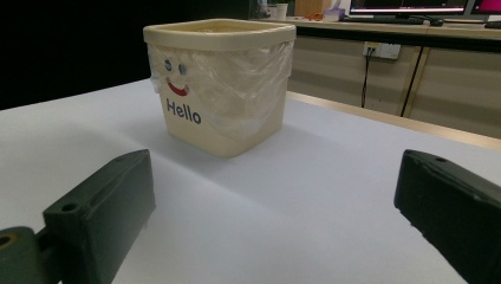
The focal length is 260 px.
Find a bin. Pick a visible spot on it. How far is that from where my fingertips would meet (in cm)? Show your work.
Where the fingertips would meet: pixel (270, 161), depth ≈ 11.2 cm
Bin: pixel (221, 58), depth ≈ 26.1 cm
Forward = object depth - fingertip depth = 26.1 - 11.2 = 14.9 cm
Right of the fingertips ≈ -3.7 cm
Down from the fingertips ≈ -9.4 cm
Straight-line distance = sqrt(forward^2 + right^2 + down^2) = sqrt(14.9^2 + (-3.7)^2 + (-9.4)^2) = 18.0 cm
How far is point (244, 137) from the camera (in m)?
0.321
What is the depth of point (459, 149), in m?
0.335
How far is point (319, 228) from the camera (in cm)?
22.1
